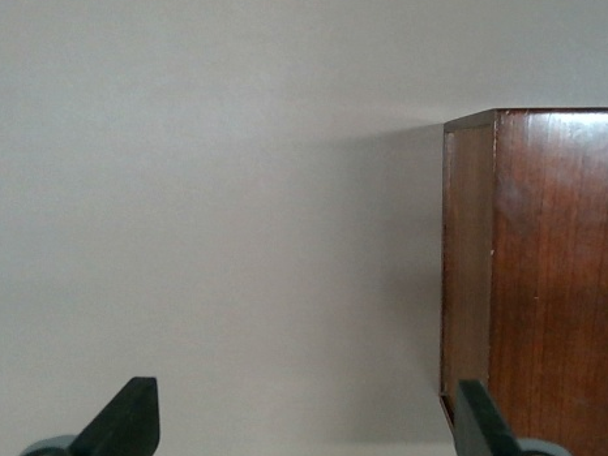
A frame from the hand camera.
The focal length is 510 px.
<question>By how much, and which way, is the wooden box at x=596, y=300 off to the side of the gripper (cm)?</question>
<answer>right: 21.8</answer>
<question>How far is the wooden box in front of your fingers, counting only the gripper's forward direction (cm)?</question>
<answer>24.0</answer>
